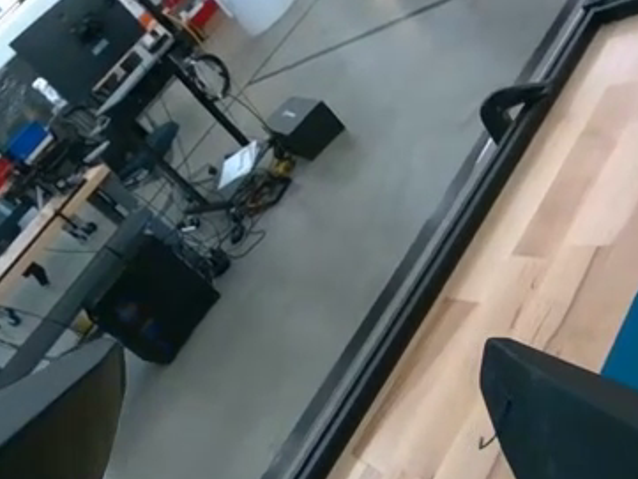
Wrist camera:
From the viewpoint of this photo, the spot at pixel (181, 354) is 2.87 m away.
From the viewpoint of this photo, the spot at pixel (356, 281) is 2.34 m away.
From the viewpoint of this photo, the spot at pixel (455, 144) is 2.57 m away.
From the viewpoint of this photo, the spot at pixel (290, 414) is 2.02 m away.
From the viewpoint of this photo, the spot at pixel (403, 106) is 3.14 m away.
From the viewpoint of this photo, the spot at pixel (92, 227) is 3.61 m away.
